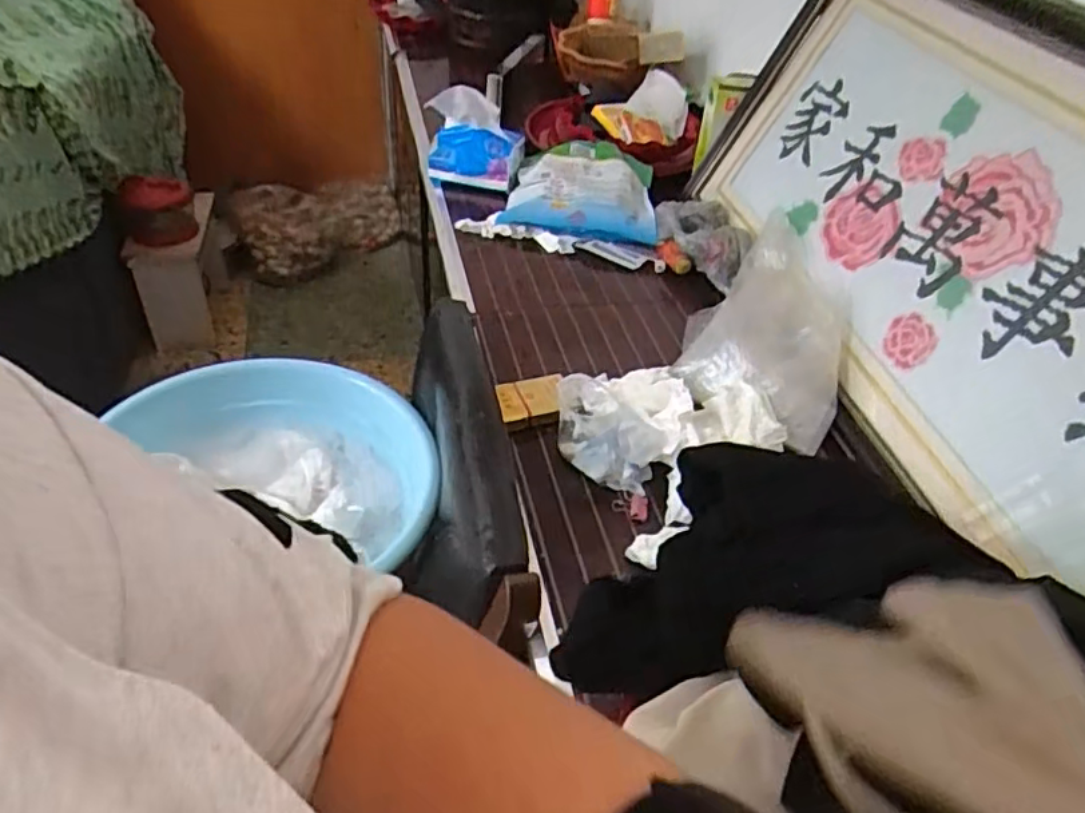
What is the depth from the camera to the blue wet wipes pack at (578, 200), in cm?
112.7
